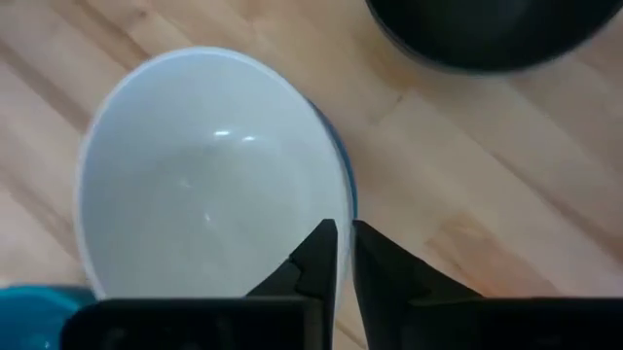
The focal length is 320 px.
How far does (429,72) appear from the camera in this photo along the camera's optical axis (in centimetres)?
24.3

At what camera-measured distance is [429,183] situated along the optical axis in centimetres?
25.0

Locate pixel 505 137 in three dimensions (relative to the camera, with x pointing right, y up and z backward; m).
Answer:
(0.146, 0.031, -0.239)

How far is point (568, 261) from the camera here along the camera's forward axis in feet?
0.79

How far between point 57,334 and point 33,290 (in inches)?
3.85

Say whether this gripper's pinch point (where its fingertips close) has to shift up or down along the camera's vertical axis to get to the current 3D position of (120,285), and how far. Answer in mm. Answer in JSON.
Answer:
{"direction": "down", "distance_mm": 38}

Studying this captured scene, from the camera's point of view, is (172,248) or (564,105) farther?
(564,105)

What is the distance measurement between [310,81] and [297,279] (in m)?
0.22

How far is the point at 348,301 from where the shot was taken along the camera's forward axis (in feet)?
0.88

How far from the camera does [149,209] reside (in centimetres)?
18.0

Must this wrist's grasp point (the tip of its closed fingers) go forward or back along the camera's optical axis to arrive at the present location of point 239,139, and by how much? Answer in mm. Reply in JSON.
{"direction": "forward", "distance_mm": 73}

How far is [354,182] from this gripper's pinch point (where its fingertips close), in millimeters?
151

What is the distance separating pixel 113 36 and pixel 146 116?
0.17 metres

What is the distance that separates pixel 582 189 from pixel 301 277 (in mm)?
266

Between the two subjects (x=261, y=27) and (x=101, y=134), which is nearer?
(x=101, y=134)

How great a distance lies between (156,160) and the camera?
6.94 inches

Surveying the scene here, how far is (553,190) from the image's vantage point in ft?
0.78

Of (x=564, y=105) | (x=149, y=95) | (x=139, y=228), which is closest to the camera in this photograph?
(x=149, y=95)

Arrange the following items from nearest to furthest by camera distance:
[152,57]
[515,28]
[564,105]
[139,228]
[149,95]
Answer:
[149,95], [139,228], [515,28], [564,105], [152,57]

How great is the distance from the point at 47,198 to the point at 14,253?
7.0 centimetres

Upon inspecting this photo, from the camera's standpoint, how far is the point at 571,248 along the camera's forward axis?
9.43 inches

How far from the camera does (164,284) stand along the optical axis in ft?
0.57

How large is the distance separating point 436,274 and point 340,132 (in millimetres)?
198

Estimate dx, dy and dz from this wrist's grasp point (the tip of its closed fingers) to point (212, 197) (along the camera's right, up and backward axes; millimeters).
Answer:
(-71, 7, -78)

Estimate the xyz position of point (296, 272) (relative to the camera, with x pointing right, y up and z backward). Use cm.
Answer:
(-0.4, -2.0, -6.8)

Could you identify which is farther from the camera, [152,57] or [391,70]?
[152,57]

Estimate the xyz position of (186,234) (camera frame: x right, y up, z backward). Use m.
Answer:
(-0.075, -0.033, -0.185)
